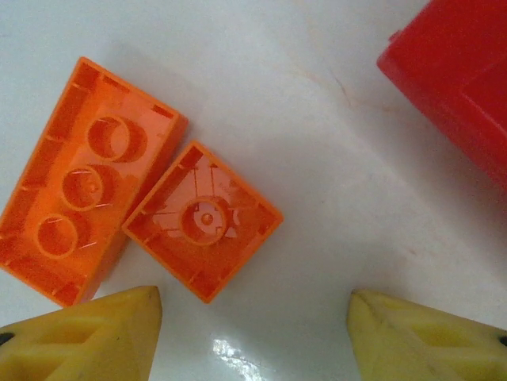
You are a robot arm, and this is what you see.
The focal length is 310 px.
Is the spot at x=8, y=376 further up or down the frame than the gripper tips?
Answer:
down
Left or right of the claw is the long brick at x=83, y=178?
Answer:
left
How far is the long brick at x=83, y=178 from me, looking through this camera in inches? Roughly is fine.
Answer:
4
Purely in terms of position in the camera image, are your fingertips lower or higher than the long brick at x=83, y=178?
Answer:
lower
